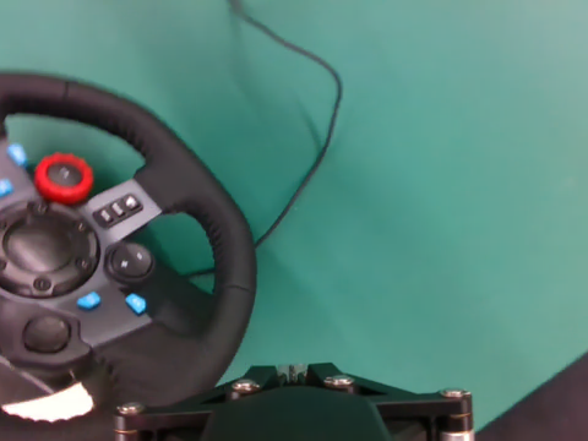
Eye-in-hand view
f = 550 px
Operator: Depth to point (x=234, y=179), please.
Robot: 51.4cm
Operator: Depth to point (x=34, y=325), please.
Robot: 32.8cm
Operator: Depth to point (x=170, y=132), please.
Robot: 42.6cm
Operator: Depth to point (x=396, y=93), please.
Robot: 50.6cm
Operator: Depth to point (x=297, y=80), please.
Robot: 50.8cm
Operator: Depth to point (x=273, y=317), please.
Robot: 51.8cm
